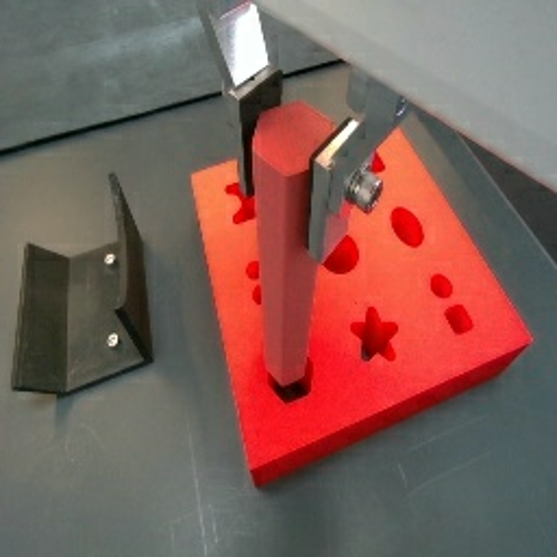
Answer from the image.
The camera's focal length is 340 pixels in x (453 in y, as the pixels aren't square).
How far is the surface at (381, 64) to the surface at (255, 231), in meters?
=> Around 0.243m
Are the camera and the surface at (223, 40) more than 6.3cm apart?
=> Yep
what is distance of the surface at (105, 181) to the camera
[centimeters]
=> Around 42.0cm
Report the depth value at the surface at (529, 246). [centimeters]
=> Around 35.7cm
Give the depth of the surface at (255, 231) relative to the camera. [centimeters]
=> Around 31.3cm
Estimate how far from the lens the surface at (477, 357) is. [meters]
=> Around 0.253m
